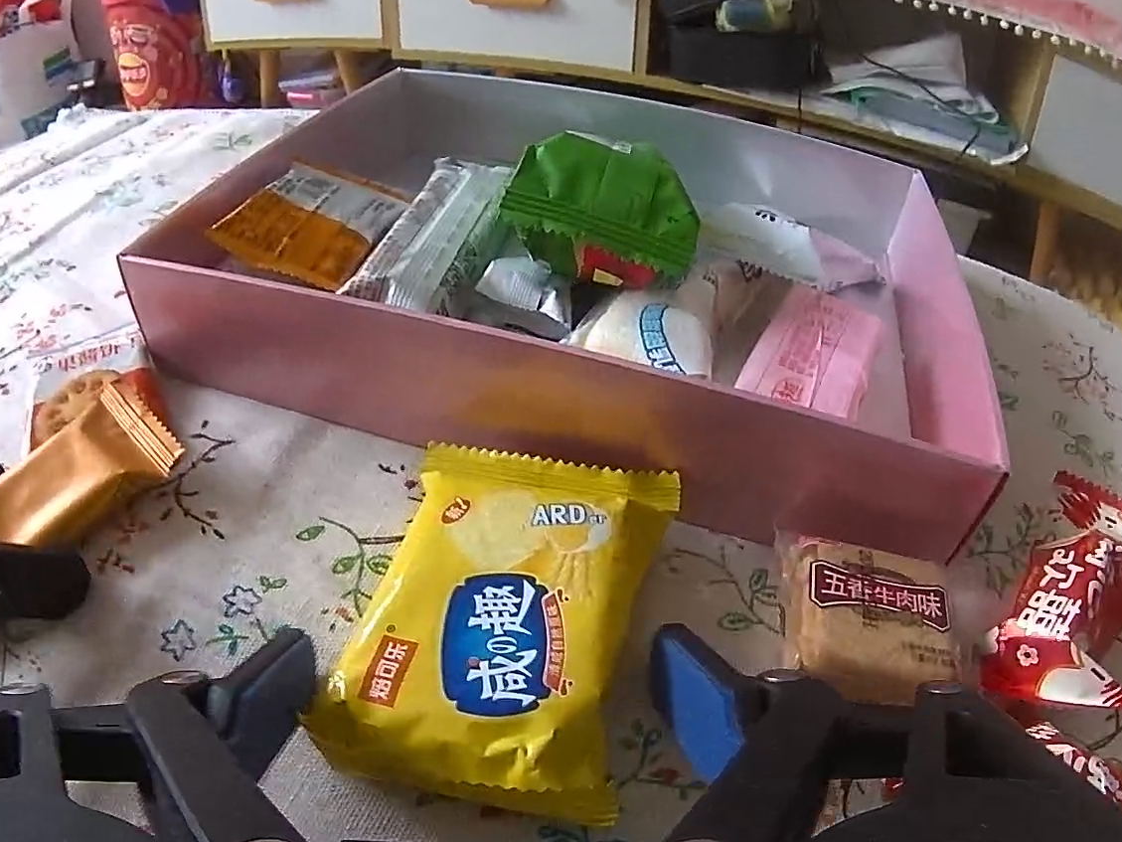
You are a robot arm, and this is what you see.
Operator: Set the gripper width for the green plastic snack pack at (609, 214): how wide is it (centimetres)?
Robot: I'd estimate 5.6cm.
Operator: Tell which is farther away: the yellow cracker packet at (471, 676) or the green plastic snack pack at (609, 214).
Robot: The green plastic snack pack is the more distant one.
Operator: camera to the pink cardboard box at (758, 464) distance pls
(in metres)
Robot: Roughly 0.166m from the viewpoint.
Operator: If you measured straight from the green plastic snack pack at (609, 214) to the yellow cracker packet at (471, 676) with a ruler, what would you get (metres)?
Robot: Around 0.134m.
